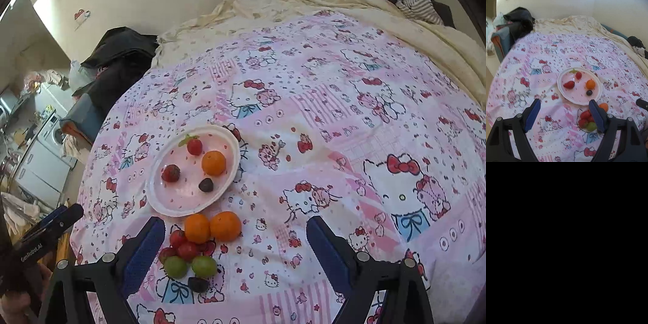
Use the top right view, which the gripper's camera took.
object width the strawberry near (569, 84): 44 millimetres
camera-nearest of the cream blanket near (570, 25) and the dark grape near (589, 92): the dark grape
range to the strawberry near (569, 84): 307 millimetres
